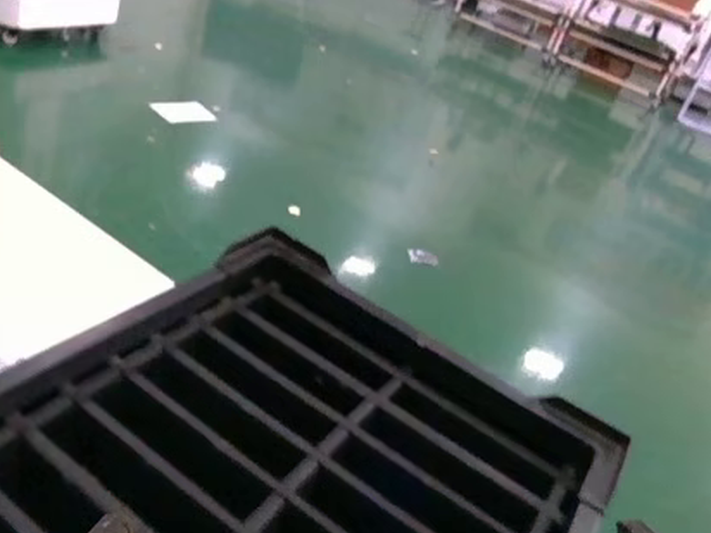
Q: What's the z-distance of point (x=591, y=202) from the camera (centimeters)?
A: I'd say 346.6 cm.
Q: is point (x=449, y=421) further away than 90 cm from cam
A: no
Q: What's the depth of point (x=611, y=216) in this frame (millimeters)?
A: Depth: 3391 mm.
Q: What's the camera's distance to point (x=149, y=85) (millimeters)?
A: 3027 mm.
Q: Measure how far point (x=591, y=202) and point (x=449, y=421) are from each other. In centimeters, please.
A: That's roughly 319.1 cm.
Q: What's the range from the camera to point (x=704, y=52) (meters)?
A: Approximately 5.604 m.
